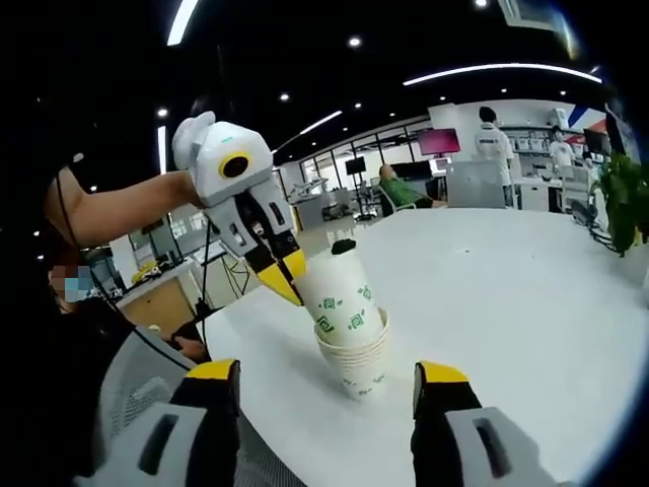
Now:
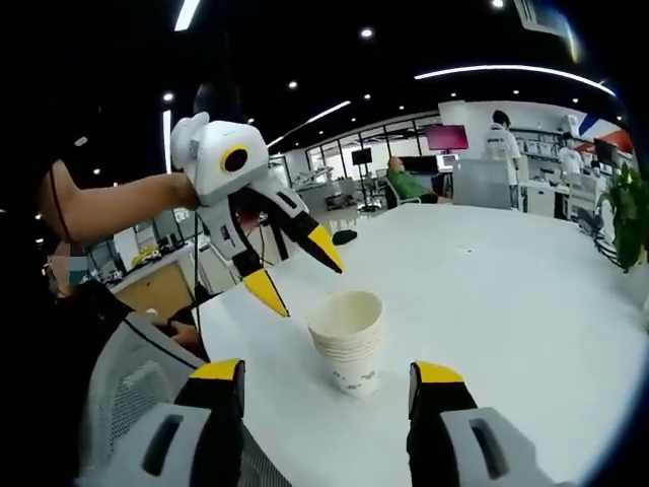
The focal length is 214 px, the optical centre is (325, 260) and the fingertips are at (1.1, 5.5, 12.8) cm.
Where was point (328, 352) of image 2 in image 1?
[335, 359]
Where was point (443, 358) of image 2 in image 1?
[448, 359]
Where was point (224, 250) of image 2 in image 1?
[235, 247]
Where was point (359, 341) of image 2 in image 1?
[366, 346]
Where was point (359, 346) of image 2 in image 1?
[367, 351]
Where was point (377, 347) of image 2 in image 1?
[384, 351]
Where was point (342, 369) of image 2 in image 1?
[350, 375]
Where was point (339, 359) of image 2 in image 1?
[347, 365]
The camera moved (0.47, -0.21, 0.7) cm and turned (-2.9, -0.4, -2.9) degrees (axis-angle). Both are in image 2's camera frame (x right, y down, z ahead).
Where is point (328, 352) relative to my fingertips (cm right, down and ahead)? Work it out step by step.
Match in image 1: (335, 359)
Lens distortion: small
Without the rotation = (335, 359) rotated by (2.9, 0.4, 2.9) degrees = (332, 347)
Disparity in y = 347 - 352 = -5 px, too small to triangulate
Depth ≈ 18.0 cm
Right of the camera ≈ 0.2 cm
Down from the camera ≈ 8.3 cm
From the fingertips = (right, down, depth) - fingertips = (0.2, 8.3, 18.0) - (1.1, 5.5, 12.8) = (-0.9, 2.8, 5.2) cm
If I closed now, would that point be between the fingertips? no
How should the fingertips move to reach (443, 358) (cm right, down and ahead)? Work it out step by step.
Match in image 1: (448, 359)
Lens distortion: too large to triangulate
Depth ≈ 23.5 cm
Right of the camera ≈ 15.9 cm
Down from the camera ≈ 13.3 cm
From the fingertips = (right, down, depth) - fingertips = (15.9, 13.3, 23.5) - (1.1, 5.5, 12.8) = (14.8, 7.8, 10.7) cm
If I closed now, would that point be between the fingertips? no
